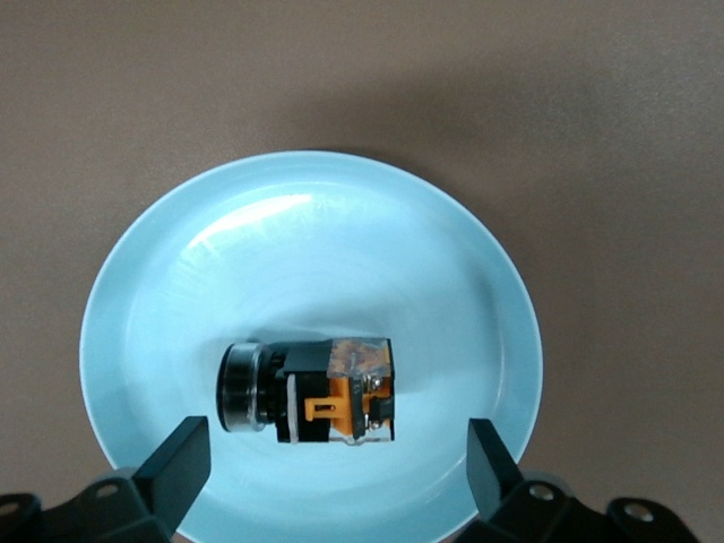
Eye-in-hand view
Looking through the camera, the point at 498,189 is about 17.5 cm away.
Looking through the camera, the point at 66,365 is about 19.3 cm away.
Looking through the camera, the point at 597,466 is about 20.7 cm away.
